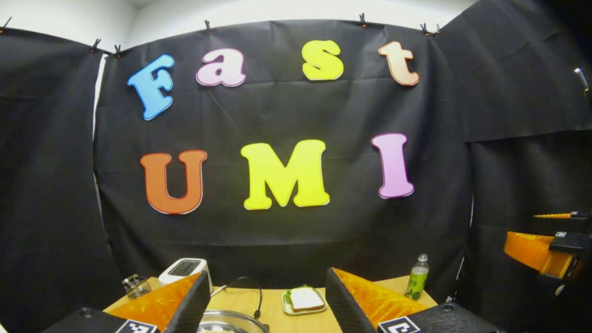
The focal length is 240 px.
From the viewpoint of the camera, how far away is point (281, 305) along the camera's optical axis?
65.7 centimetres

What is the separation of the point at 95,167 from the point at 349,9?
163.4cm

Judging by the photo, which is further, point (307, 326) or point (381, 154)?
point (381, 154)

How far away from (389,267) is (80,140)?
1.504 m

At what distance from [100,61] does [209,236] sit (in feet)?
3.714

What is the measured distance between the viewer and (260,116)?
2.971ft

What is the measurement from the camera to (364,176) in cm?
90.8

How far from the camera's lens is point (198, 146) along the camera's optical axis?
2.879 ft

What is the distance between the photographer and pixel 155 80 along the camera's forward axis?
0.856 metres

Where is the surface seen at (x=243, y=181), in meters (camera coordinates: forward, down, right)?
(0.884, 0.067, -0.206)

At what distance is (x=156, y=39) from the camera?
0.926m

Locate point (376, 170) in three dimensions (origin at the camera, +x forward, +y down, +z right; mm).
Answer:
(910, 15, 331)

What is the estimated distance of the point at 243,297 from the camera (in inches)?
27.53

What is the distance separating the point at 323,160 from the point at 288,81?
16.07 inches

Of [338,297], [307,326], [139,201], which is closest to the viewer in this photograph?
[338,297]

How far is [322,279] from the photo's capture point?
858 mm

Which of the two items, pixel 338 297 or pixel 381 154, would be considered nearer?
pixel 338 297
